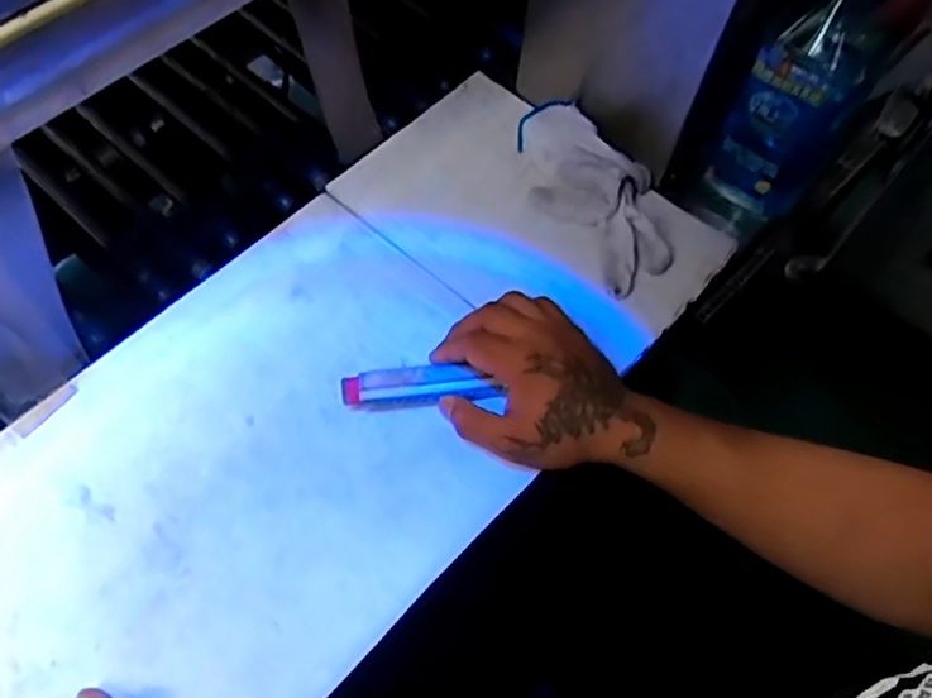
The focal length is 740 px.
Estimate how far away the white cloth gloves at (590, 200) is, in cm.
62.2
